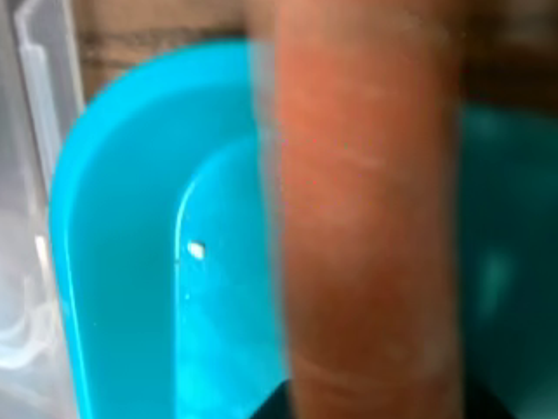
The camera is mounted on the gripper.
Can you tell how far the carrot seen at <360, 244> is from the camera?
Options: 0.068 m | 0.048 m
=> 0.068 m
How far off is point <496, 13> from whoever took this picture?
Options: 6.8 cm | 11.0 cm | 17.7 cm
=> 6.8 cm
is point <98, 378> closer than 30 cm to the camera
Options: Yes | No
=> Yes
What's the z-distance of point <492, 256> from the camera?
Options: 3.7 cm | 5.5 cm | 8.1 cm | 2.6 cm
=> 8.1 cm
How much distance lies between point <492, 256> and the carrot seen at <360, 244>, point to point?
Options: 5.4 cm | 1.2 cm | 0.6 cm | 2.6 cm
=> 2.6 cm
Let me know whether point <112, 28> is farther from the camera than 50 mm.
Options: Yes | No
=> Yes
